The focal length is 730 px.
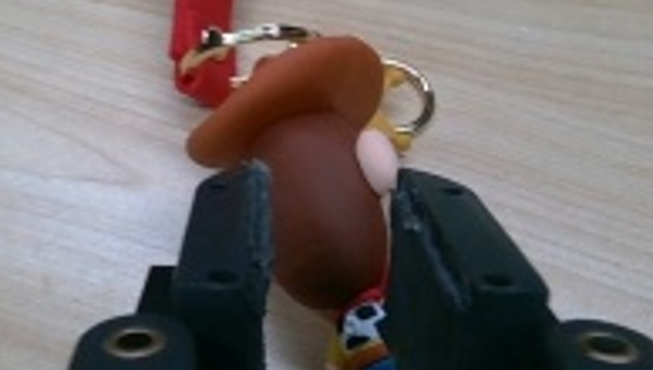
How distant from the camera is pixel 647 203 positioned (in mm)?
160

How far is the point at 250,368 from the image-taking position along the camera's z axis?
0.250 ft

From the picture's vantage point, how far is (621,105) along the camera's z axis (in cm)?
17.6

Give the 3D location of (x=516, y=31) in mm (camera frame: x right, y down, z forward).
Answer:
(47, -38, 188)

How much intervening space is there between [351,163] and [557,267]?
6.0cm

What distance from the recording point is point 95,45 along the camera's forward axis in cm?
17.6

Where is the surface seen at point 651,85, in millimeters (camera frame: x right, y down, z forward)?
(77, -23, 180)

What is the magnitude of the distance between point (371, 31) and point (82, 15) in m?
0.073

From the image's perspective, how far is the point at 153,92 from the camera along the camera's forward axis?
16.8 cm

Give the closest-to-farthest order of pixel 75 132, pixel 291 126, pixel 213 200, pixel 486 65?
pixel 213 200
pixel 291 126
pixel 75 132
pixel 486 65

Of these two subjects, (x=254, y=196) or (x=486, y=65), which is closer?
(x=254, y=196)

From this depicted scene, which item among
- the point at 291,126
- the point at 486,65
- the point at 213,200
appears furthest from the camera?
the point at 486,65

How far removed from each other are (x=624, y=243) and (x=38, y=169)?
123mm

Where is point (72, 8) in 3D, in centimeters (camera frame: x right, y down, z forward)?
(-6.5, -4.5, 18.3)

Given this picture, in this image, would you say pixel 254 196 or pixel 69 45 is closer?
pixel 254 196

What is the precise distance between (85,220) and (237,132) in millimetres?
45

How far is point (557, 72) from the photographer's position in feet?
0.593

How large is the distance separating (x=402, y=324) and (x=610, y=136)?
99 mm

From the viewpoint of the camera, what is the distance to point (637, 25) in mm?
192

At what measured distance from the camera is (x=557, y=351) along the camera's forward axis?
71mm

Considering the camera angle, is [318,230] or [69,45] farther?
[69,45]

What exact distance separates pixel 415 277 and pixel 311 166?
2.8 cm

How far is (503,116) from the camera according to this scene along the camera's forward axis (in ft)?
0.563
